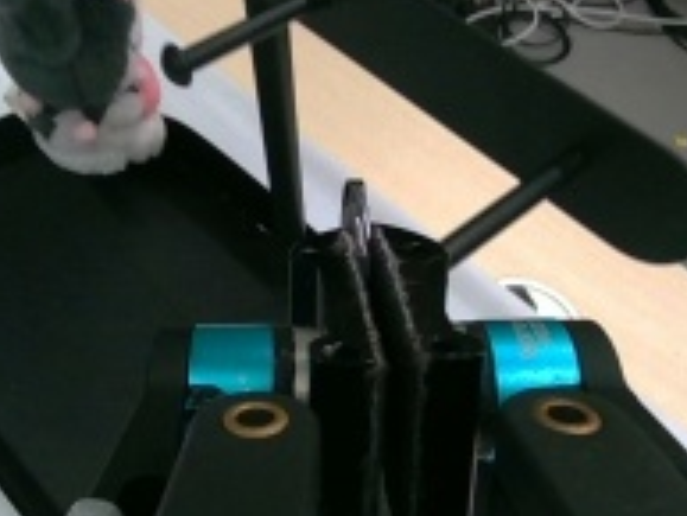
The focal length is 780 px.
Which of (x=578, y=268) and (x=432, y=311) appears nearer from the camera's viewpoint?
(x=432, y=311)

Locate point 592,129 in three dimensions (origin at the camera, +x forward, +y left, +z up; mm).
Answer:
(137, -43, 22)

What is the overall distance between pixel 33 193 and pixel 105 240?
1.81 inches

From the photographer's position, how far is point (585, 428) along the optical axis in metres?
0.069

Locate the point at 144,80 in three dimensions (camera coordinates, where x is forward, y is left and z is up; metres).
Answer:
(0.308, 0.081, 0.072)

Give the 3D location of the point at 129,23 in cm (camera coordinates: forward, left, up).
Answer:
(27.4, 7.7, 8.5)

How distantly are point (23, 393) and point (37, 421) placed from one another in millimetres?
14

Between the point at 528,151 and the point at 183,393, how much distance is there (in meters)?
0.094

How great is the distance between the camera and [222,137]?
38.8 centimetres

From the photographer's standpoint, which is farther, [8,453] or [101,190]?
[101,190]

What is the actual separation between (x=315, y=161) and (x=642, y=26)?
124.4cm

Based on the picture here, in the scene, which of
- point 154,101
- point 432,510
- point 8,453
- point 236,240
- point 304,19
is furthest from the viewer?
point 236,240

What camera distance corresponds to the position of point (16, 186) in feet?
1.181

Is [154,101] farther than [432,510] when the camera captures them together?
Yes

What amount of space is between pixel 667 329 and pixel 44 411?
0.273 meters

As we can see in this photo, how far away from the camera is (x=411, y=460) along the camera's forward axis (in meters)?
0.078

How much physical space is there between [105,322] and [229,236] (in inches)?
2.64

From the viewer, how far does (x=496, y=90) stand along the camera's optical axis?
0.148 metres

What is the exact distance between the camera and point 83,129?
29.4 cm

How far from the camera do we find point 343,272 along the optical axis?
9.1 centimetres

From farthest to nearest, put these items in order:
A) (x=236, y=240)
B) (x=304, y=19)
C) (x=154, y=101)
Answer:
1. (x=236, y=240)
2. (x=154, y=101)
3. (x=304, y=19)

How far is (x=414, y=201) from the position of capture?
39.0 centimetres

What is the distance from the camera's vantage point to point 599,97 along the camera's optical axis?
1.344 meters
